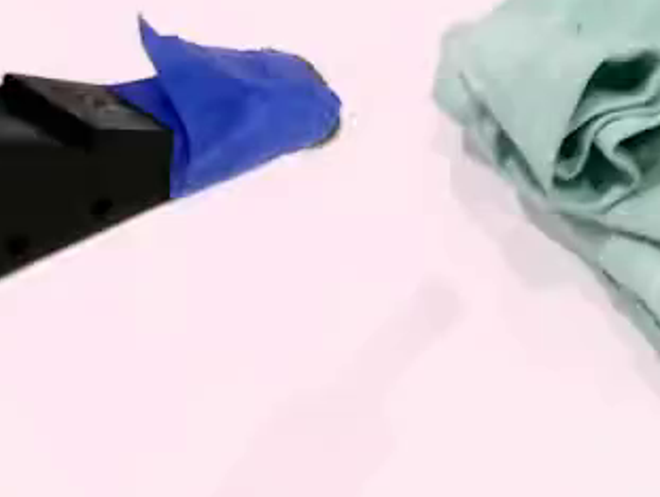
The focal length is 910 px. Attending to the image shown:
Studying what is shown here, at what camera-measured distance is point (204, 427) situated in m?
0.32

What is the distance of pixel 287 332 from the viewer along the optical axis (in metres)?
0.30

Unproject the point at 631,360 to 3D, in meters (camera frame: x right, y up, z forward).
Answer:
(0.067, -0.027, 0.206)

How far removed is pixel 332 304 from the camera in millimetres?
287

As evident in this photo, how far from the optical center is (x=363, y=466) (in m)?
0.26

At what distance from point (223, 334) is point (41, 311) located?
0.14 meters

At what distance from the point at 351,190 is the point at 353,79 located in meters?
0.05

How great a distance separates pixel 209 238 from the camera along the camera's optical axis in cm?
35.2

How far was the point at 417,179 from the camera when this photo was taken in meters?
0.28

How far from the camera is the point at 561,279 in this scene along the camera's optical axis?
0.23 metres

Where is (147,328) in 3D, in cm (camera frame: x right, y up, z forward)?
(-6.8, -3.2, 36.3)

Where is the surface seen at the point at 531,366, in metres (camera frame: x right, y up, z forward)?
(0.049, -0.031, 0.226)

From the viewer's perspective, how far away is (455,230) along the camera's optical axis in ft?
0.85

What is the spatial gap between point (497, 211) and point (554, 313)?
39 mm

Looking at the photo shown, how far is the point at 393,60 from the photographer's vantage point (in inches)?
11.86

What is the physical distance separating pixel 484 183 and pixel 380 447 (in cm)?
8.3
